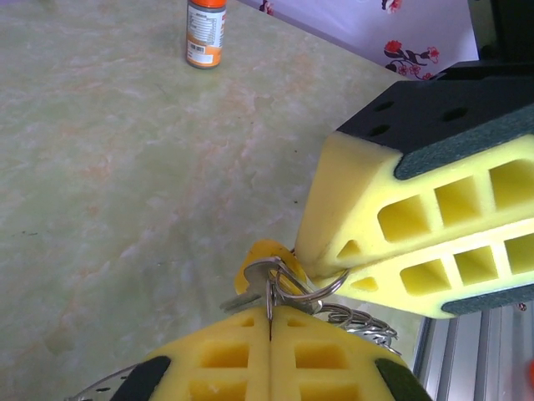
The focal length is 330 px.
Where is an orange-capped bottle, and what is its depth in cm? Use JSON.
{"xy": [206, 14], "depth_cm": 43.5}
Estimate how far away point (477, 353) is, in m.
0.29
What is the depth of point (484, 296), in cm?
8.2
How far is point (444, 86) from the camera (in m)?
0.09
